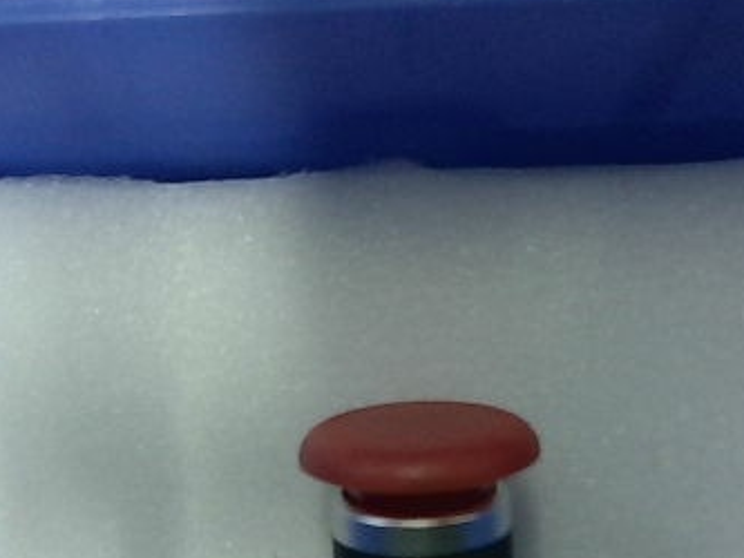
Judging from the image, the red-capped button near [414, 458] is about 4.0cm long.
